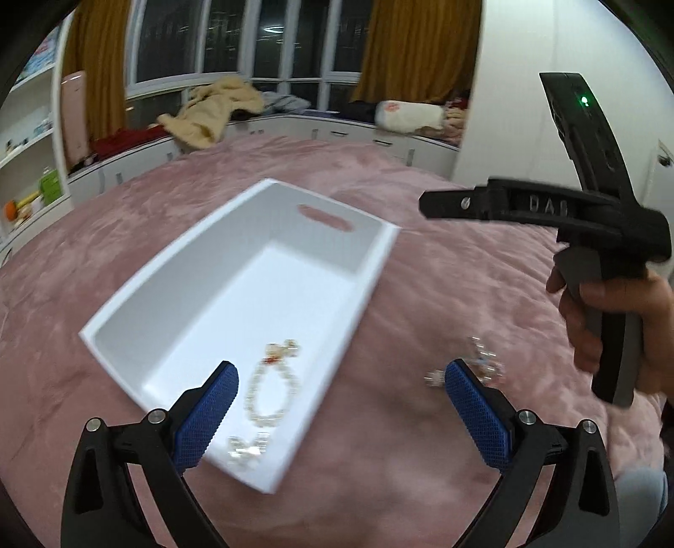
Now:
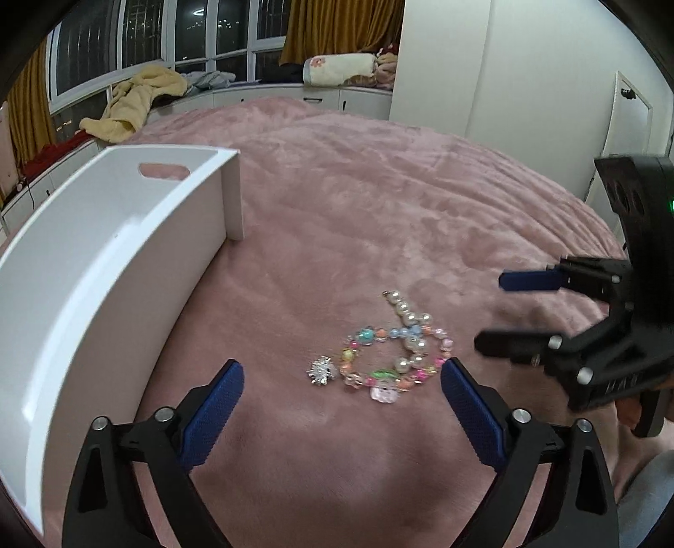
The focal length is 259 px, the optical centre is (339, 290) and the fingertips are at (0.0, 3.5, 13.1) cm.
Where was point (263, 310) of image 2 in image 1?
[401, 337]
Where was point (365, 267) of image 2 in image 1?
[456, 318]
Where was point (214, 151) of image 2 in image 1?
[379, 223]
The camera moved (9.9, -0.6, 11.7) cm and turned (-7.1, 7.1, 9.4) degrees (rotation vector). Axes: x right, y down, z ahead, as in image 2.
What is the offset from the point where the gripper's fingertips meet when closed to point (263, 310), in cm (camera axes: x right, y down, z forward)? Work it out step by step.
Match in image 1: (401, 337)
Lens distortion: small
Without the rotation = (401, 337) rotated by (7.1, -7.1, -9.4) degrees = (371, 296)
Disparity in x = 371 - 263 = 108 px
Pixels from centre = 371 - 339 = 32 px
Depth = (focal length * move right - pixels from centre * move ahead) / disparity = (259 * 9.9 - 32 * 11.7) / 108 = (2564.1 - 374.4) / 108 = 2189.7 / 108 = 20.3 cm
Right of the camera = (x - centre x) * depth / focal length = (263 - 339) * 20.3 / 259 = -6.0 cm
Down from the camera = (y - centre y) * depth / focal length = (310 - 290) * 20.3 / 259 = 1.6 cm
From the fingertips = (right, down, depth) - fingertips = (-6.0, 1.6, 20.3) - (0.0, 3.5, 13.1) = (-6.0, -1.9, 7.2) cm
Between the fingers? no
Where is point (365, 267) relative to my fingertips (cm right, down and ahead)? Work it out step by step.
Match in image 1: (456, 318)
Lens distortion: too large to triangulate
Estimated depth: about 23.5 cm
Right of the camera = (x - centre x) * depth / focal length = (365 - 339) * 23.5 / 259 = 2.4 cm
Down from the camera = (y - centre y) * depth / focal length = (267 - 290) * 23.5 / 259 = -2.1 cm
From the fingertips = (right, down, depth) - fingertips = (2.4, -2.1, 23.5) - (0.0, 3.5, 13.1) = (2.4, -5.6, 10.4) cm
Between the fingers? no
